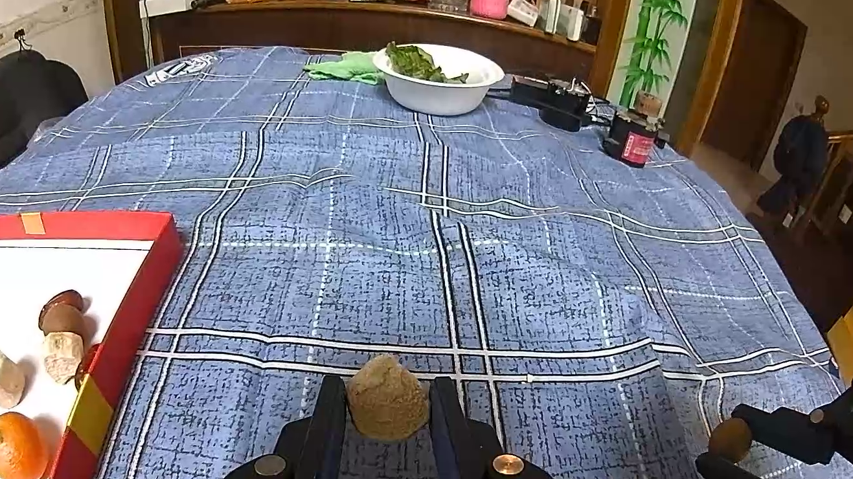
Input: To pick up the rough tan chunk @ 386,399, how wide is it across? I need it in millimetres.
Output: Best guess: 25mm.
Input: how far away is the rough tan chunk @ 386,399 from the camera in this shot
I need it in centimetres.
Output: 11.0cm or so.
